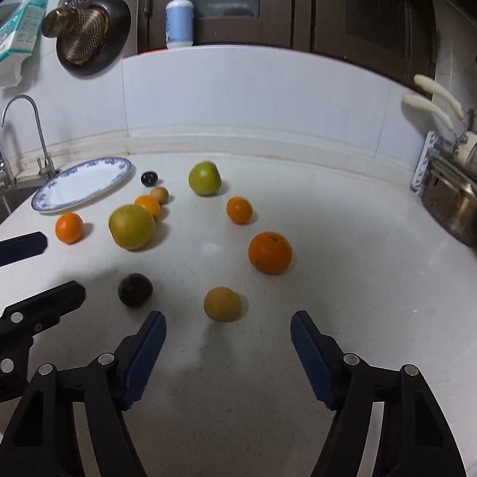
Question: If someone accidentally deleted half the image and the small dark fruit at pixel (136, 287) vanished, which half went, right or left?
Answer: left

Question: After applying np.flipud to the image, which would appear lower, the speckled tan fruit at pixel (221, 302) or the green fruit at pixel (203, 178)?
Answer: the green fruit

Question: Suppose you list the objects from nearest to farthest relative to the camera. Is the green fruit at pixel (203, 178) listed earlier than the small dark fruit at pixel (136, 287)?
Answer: no

